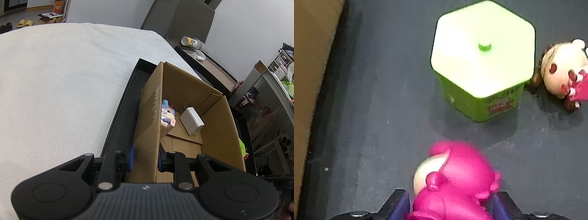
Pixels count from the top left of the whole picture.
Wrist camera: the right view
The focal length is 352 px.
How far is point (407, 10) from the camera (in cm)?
25.1
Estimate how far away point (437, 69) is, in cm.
18.0
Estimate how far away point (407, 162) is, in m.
0.212
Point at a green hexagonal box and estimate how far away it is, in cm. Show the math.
Position in the image: (480, 58)
Opposite edges: (439, 79), (535, 35)
Apparent size = sqrt((535 - 439)^2 + (79 - 35)^2) = 106 px
Real size ≈ 5.7 cm
Depth = focal length * real size / apparent size = 352 * 5.7 / 106 = 18.9 cm
